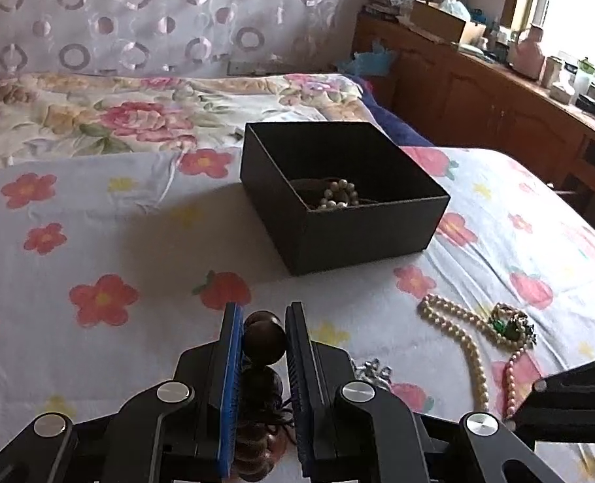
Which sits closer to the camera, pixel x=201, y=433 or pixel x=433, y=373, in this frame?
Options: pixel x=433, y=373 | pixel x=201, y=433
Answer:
pixel x=201, y=433
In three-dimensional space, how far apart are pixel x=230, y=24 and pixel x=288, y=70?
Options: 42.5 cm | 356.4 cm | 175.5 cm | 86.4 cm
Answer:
42.5 cm
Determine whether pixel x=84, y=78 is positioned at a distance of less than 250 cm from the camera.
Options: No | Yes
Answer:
Yes
